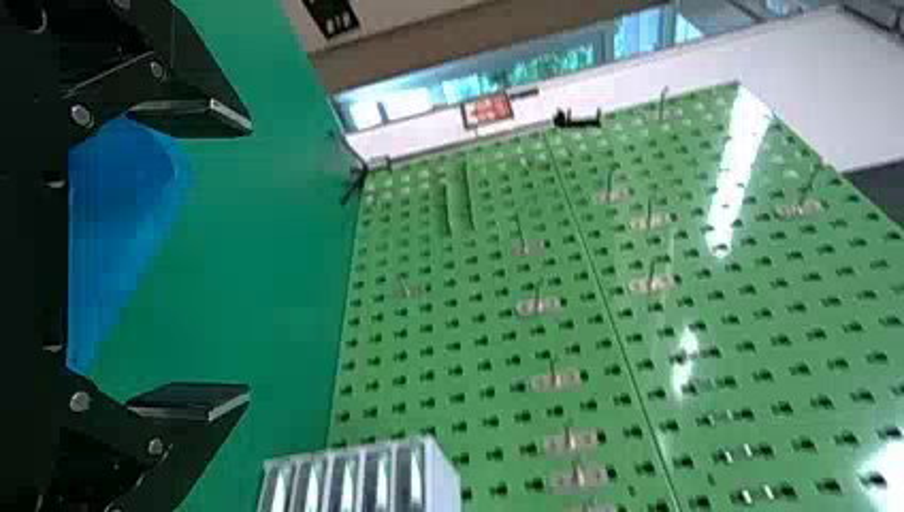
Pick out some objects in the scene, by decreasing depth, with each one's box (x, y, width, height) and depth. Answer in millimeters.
- red and white sign: [461, 94, 53, 36], 1606 mm
- black clamp: [341, 156, 51, 49], 1108 mm
- black clamp: [552, 109, 49, 19], 1025 mm
- metal pegboard hook: [595, 169, 36, 36], 977 mm
- metal pegboard hook: [512, 194, 34, 62], 938 mm
- metal pegboard hook: [399, 273, 27, 26], 935 mm
- metal pegboard hook: [516, 277, 47, 41], 834 mm
- green pegboard panel: [330, 85, 574, 427], 764 mm
- metal pegboard hook: [542, 420, 57, 37], 657 mm
- metal pegboard hook: [550, 457, 60, 38], 621 mm

